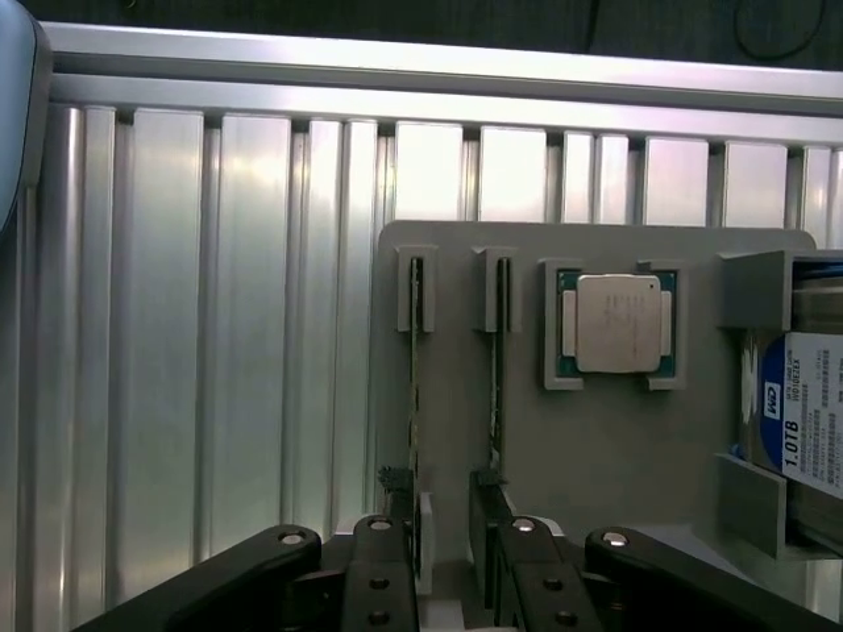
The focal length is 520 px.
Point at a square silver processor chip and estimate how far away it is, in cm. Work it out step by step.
Pixel: (619, 306)
Opposite edges: (619, 274), (619, 373)
Apparent size = 373 − 274 = 99 px
Physical size ≈ 4.3 cm
Distance from the camera = focal length × physical size ÷ apparent size = 520 × 4.3 ÷ 99 = 22.6 cm
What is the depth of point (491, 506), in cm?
12.3
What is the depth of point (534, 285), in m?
0.236
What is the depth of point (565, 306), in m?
0.226
